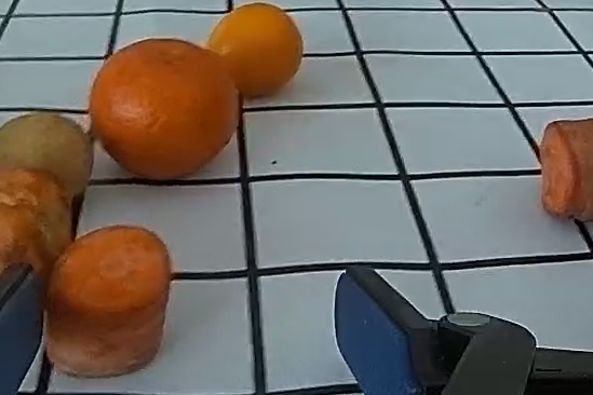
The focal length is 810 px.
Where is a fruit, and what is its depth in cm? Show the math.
Location: (163, 105)
Edges: (90, 109), (239, 109)
Size in the image = 239 - 90 = 149 px
Real size ≈ 4.2 cm
Distance from the camera = focal length × real size / size in the image = 810 × 4.2 / 149 = 22.8 cm
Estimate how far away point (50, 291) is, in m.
0.16
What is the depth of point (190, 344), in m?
0.18
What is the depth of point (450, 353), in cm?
9.4
